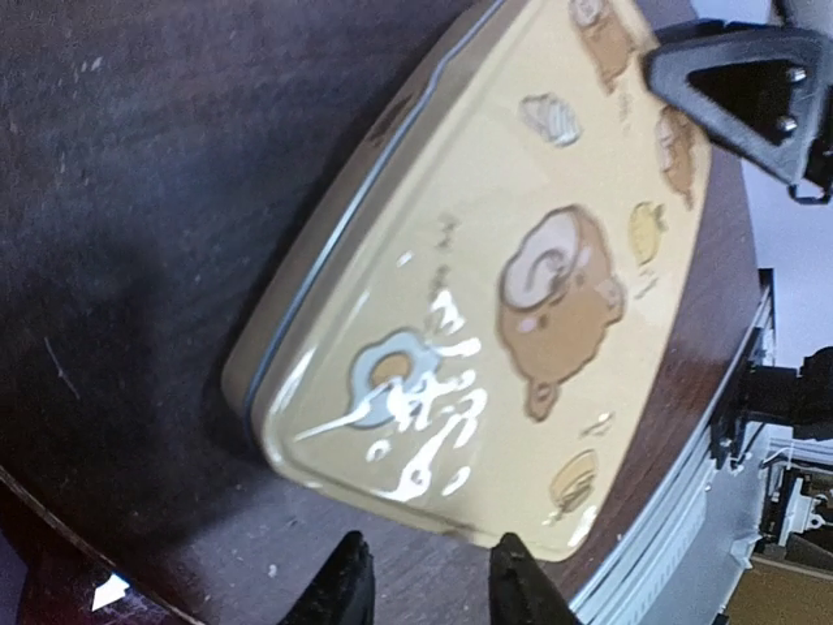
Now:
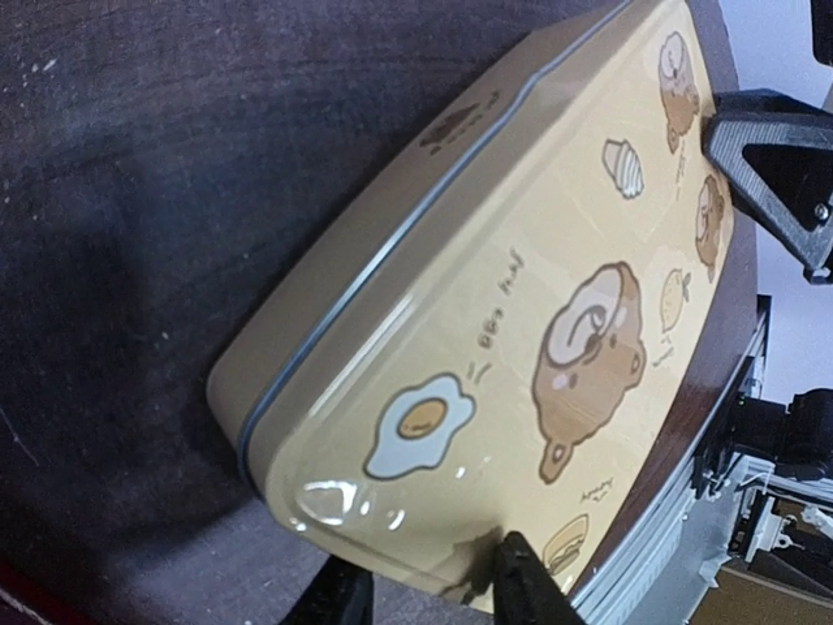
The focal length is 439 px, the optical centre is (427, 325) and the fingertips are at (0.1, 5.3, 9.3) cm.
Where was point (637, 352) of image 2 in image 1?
[611, 288]
